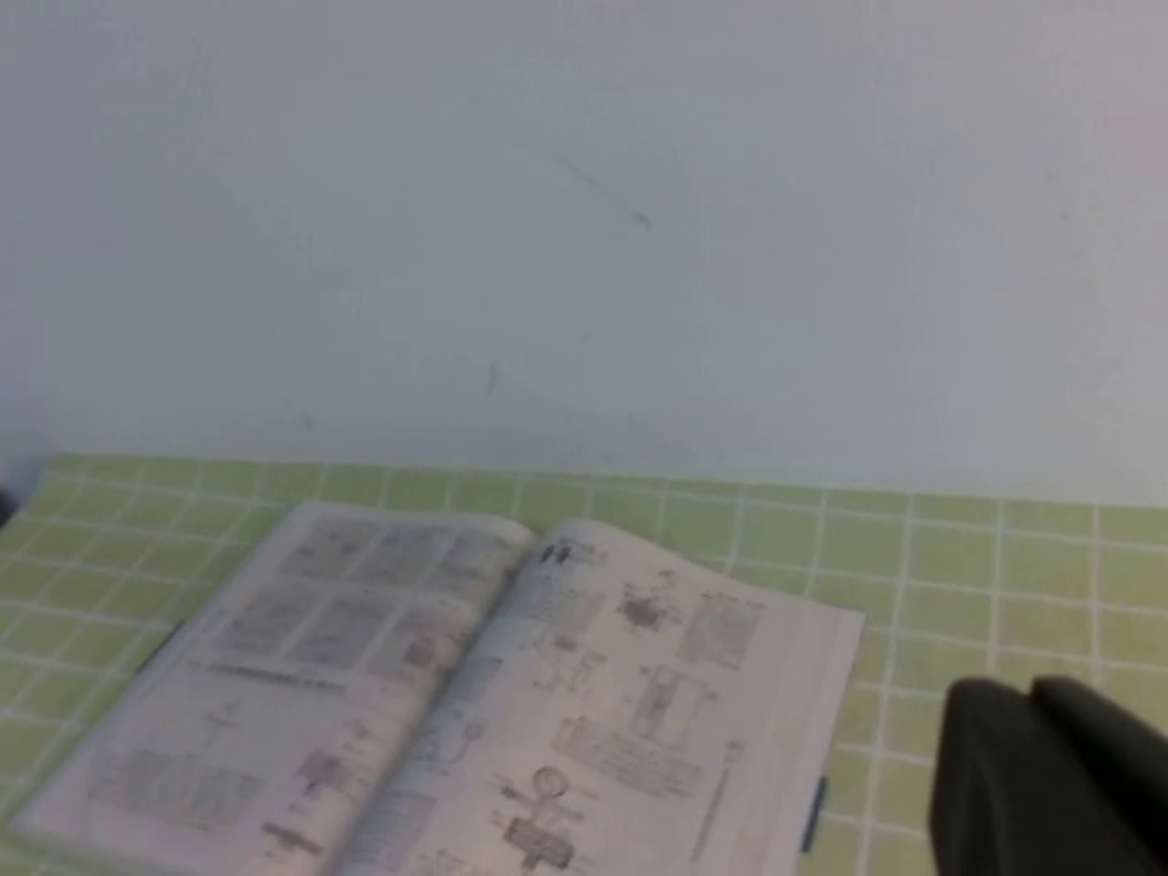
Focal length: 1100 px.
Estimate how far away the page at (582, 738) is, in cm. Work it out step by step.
Physical span ~ 18.4 cm
Opposite edges: (448, 691), (806, 817)
Apparent span = sqrt((806 - 448)**2 + (817 - 691)**2) = 380 px
Depth = focal length * physical span / apparent span = 1100 * 18.4 / 380 = 53.3 cm
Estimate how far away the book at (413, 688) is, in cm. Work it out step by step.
Physical span ~ 38.9 cm
Opposite edges: (128, 688), (844, 688)
Apparent span = 844 - 128 = 716 px
Depth = focal length * physical span / apparent span = 1100 * 38.9 / 716 = 59.8 cm
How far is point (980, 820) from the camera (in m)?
0.10
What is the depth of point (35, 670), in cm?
66.9
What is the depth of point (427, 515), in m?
0.71
